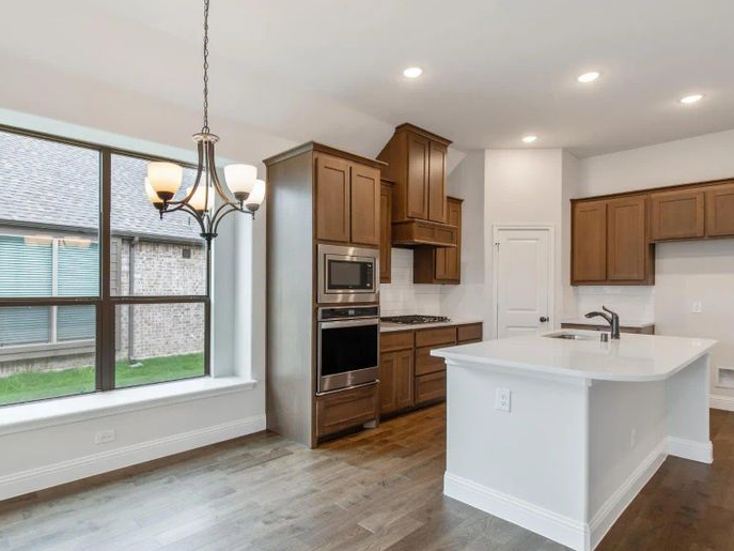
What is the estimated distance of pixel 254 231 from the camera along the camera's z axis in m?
3.82

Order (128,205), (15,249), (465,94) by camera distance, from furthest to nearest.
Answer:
(465,94) > (128,205) > (15,249)

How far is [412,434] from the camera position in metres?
3.93

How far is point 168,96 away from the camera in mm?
3184

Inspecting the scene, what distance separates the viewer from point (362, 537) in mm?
2300

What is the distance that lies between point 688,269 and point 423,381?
328 centimetres

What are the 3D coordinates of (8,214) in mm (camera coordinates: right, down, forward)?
(-2399, -407, 2768)

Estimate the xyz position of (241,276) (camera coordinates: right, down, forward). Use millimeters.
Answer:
(-1127, 11, 3897)

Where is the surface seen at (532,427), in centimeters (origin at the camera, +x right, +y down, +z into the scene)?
(88, 82, 248)

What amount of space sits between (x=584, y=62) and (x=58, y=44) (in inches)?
142

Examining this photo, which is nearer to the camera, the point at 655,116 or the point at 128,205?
the point at 128,205

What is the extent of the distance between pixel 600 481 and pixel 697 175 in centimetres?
431

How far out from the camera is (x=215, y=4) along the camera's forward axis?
2.61 m

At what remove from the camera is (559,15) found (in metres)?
2.90

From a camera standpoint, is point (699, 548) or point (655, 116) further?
point (655, 116)

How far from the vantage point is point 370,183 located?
403 centimetres

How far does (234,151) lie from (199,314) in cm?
143

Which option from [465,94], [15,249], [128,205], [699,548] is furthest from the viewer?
[465,94]

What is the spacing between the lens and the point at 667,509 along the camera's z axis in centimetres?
276

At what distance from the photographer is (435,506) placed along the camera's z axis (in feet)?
8.74

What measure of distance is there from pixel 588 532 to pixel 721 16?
3.12 meters

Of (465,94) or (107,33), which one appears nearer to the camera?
(107,33)

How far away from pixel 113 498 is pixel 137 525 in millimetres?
416
